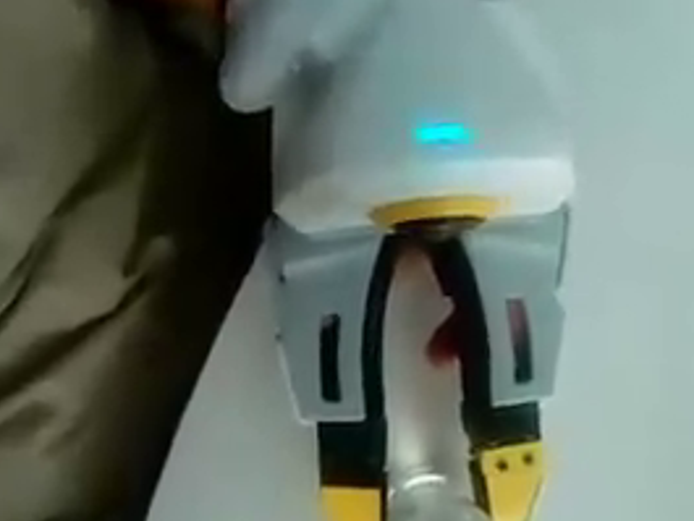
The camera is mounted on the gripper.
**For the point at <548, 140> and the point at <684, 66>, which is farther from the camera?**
point at <684, 66>

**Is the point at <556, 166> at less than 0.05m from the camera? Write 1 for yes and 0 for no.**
0

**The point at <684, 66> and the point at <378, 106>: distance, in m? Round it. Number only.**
0.24

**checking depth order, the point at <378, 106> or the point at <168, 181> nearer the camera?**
point at <378, 106>

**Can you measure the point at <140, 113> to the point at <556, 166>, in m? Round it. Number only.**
0.23

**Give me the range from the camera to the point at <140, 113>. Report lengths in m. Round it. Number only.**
0.27

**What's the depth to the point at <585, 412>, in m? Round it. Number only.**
0.21

